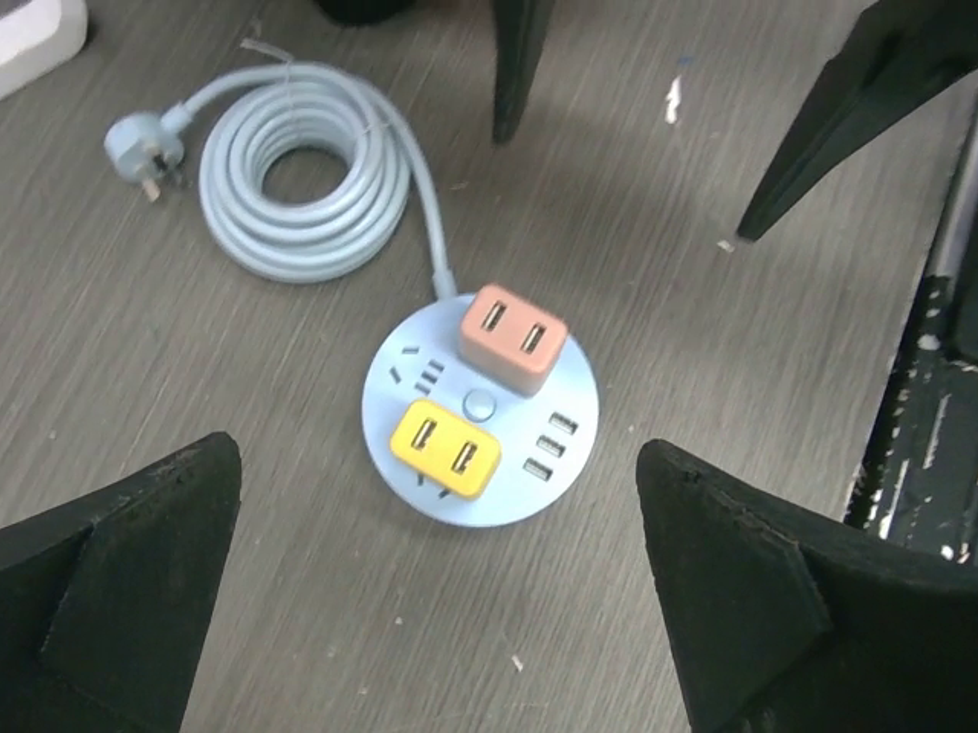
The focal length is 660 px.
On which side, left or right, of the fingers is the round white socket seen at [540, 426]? Going by the photo, right.
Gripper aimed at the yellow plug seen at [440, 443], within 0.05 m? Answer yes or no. No.
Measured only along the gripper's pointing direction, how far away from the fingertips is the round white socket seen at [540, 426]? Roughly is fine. 4 in from the fingertips.
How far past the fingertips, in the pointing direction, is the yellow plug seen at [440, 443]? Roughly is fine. Approx. 2 in.
